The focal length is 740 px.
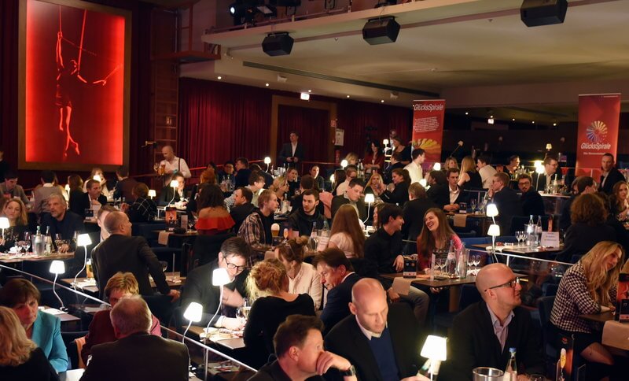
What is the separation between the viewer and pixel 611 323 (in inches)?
178

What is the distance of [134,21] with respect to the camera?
16.0m

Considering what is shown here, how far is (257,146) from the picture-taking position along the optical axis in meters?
19.0

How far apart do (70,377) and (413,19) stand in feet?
27.3

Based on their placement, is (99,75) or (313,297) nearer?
(313,297)

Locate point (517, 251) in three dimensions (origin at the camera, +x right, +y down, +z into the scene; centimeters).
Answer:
(213, 64, 775)

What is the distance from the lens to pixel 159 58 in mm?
16109

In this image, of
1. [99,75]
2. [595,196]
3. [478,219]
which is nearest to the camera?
[595,196]

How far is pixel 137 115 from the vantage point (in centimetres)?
1628

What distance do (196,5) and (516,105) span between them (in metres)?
8.70

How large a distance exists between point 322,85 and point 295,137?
2787 millimetres

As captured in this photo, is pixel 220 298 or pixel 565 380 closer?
pixel 565 380

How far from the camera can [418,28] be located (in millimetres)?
11266

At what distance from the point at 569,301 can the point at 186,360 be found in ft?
8.92

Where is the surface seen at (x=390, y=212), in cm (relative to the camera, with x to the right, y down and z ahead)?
(65, 19, 637)

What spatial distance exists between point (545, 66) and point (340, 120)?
7117mm

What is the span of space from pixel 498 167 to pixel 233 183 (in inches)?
212

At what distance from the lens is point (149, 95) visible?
1645 cm

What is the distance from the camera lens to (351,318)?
3588 millimetres

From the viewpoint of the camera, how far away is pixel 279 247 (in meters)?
5.32

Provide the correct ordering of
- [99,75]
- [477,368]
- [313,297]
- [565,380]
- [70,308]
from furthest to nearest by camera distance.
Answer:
[99,75], [313,297], [70,308], [565,380], [477,368]

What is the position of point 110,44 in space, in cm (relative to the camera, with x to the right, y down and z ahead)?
(-433, -309, 1570)

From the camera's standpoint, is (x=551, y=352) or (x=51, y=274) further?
(x=51, y=274)
